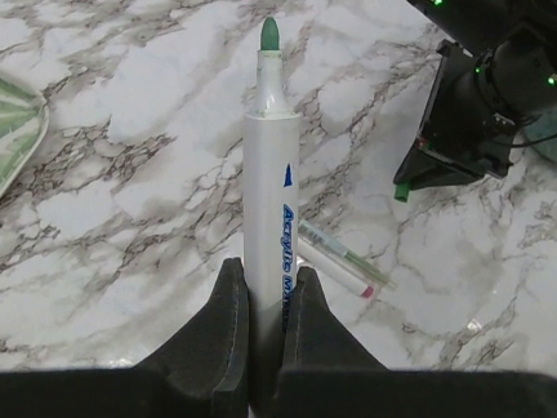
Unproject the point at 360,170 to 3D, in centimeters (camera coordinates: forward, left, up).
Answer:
(47.5, -7.8, 3.6)

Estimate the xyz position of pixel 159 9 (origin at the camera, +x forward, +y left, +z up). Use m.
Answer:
(0.497, 0.115, 0.193)

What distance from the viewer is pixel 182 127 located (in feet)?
1.495

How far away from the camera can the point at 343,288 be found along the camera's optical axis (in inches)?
16.91

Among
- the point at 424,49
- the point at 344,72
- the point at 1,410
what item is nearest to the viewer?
the point at 1,410

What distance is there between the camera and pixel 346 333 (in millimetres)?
93

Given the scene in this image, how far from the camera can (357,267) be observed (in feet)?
1.435

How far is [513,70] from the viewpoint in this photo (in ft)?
1.026

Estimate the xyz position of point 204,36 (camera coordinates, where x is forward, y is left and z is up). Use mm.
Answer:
(496, 72, 167)

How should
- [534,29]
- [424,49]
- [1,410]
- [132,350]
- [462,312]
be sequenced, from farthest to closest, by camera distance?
[424,49] → [462,312] → [132,350] → [534,29] → [1,410]

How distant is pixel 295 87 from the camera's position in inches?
19.49

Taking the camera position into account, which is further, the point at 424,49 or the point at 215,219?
the point at 424,49

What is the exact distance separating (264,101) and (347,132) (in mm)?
393

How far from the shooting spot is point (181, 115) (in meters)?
0.460

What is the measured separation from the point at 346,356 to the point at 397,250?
385 mm

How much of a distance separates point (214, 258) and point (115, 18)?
0.251 metres

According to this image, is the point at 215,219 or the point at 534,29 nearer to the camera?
the point at 534,29

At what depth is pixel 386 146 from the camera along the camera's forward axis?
1.608 ft

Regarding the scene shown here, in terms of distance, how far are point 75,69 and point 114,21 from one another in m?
0.064

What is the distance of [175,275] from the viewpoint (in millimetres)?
407

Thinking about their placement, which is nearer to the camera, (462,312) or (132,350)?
(132,350)

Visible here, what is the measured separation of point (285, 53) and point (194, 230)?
207 millimetres

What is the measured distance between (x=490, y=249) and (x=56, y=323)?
381mm
